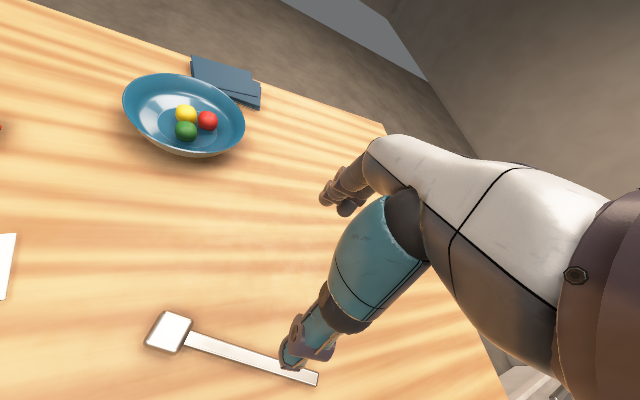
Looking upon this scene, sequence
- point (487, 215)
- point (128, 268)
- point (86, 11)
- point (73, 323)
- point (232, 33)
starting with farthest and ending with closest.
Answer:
point (232, 33) → point (86, 11) → point (128, 268) → point (73, 323) → point (487, 215)

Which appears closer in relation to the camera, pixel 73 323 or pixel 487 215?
pixel 487 215

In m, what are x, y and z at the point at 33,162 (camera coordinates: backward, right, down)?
(-0.298, -0.355, -0.047)

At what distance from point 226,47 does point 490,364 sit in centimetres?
237.7

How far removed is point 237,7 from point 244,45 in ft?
2.115

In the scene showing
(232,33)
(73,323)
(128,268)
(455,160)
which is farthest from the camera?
(232,33)

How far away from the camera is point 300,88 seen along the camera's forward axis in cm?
215.0

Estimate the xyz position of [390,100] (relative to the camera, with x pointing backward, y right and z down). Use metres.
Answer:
(-3.090, 0.908, -1.282)

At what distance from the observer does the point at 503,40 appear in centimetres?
353.6

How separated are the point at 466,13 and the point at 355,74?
280.5 centimetres

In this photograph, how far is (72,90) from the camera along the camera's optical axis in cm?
36.7

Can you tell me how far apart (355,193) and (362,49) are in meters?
4.115

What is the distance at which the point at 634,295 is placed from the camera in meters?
0.040

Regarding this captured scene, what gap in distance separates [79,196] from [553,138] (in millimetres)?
4234

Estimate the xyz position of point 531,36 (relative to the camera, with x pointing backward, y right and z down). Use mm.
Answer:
(-3251, 2866, -2216)

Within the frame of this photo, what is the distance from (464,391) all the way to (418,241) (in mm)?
536

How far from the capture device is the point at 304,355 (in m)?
0.139

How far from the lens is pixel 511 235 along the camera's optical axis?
61 mm

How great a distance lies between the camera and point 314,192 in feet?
1.675

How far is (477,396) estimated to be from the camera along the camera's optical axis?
44.8cm

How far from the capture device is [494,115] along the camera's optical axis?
3.554 m

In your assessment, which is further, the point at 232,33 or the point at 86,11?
the point at 232,33
